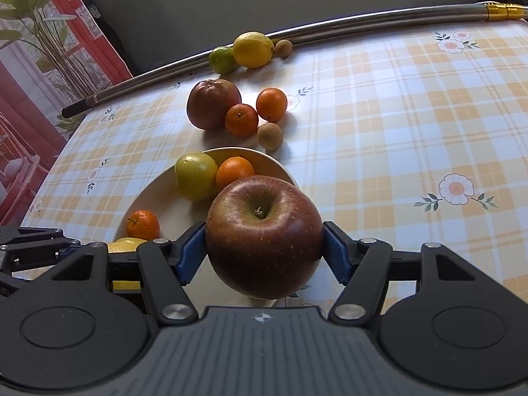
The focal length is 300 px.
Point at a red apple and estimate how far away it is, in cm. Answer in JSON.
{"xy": [265, 237], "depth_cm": 11.2}
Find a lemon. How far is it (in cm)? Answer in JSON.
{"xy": [253, 49], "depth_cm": 41.2}
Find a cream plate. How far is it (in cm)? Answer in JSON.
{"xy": [154, 194], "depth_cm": 30.3}
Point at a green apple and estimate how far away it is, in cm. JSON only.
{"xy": [196, 175], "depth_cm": 26.5}
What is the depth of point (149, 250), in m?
0.088
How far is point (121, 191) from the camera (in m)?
0.364
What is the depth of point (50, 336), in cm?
3.9
